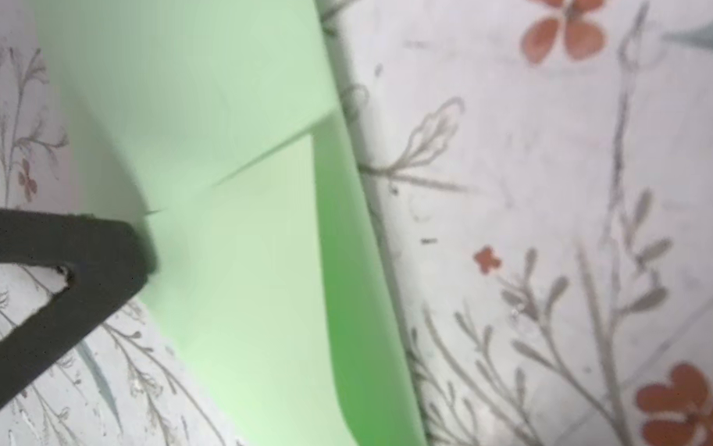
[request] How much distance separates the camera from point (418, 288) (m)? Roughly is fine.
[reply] 0.08m from the camera.
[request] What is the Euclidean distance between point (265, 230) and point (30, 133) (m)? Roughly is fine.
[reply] That's roughly 0.11m.
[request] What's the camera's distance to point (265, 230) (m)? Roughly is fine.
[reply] Roughly 0.10m.
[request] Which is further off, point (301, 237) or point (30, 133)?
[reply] Probably point (30, 133).
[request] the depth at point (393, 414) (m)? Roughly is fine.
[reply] Depth: 0.09m.
